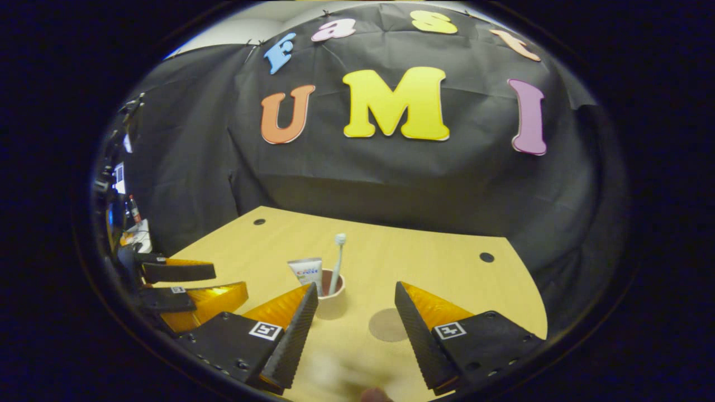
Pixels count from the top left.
**Question:** depth from camera for the cup seen at <332, 307>
(Unit: cm) Format: JSON
**Answer:** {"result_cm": 26.0}

**Question:** Depth of the coaster seen at <389, 325> from the viewer? (Unit: cm) Format: JSON
**Answer:** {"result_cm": 26.2}

**Question:** Judge whether the spot at pixel <244, 100> lies more than 200 centimeters away from the camera. Format: JSON
**Answer:** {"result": false}

**Question:** What distance separates the spot at pixel <378, 95> from the camera? (Unit: cm) Format: JSON
**Answer:** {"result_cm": 47.3}

**Question:** Measure how far the coaster seen at <389, 325> and the cup seen at <332, 307> are from each other. (Unit: cm) Format: JSON
**Answer:** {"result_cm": 11.7}

**Question:** In the actual world, the spot at pixel <259, 239> is how far from the spot at pixel <318, 228>? (Unit: cm) Format: JSON
**Answer:** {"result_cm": 21.6}

